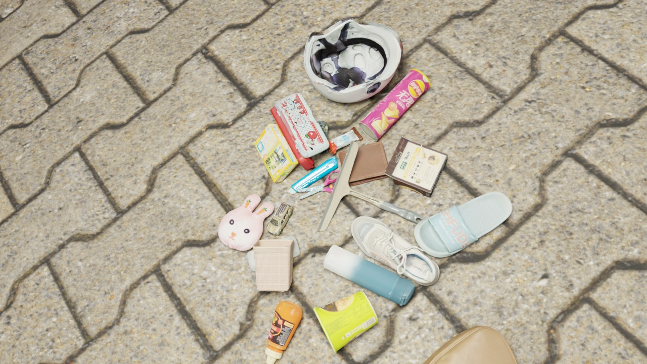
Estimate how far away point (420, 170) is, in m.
1.15
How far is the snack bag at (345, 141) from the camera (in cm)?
125.0
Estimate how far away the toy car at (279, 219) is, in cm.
121.3
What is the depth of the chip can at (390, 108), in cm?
124.2
